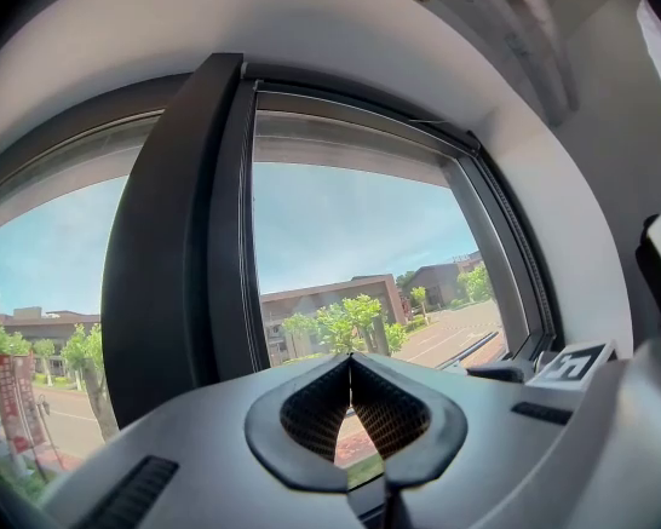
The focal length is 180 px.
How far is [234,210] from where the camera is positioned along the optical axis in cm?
18.3

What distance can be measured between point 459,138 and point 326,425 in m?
0.81

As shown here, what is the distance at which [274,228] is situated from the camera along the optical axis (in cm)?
37.9

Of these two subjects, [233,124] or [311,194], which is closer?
[233,124]

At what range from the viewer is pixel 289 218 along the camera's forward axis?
398mm

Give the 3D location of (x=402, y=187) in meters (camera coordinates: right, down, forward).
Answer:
(0.229, -0.253, 0.536)

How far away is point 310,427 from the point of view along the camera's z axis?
6.8 centimetres

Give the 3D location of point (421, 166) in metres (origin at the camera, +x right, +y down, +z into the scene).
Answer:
(0.340, -0.376, 0.592)

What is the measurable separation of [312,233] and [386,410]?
0.38 m

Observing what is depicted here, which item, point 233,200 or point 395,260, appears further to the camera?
point 395,260

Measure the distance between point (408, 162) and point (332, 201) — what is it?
36.5cm

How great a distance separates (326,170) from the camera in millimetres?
459

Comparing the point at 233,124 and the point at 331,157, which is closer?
the point at 233,124

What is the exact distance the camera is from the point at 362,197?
1.567 feet

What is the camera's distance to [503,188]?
0.48 metres

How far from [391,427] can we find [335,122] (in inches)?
24.04

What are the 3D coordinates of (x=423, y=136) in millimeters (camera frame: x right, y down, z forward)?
(298, -429, 485)

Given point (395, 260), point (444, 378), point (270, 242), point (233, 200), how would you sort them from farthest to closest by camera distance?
point (395, 260), point (270, 242), point (233, 200), point (444, 378)

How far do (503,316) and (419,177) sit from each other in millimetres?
633

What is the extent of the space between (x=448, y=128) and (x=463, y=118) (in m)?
0.18

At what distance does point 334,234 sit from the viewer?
431 mm

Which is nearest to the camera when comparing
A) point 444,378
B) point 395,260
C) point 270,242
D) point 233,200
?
point 444,378

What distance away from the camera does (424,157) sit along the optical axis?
59.1cm
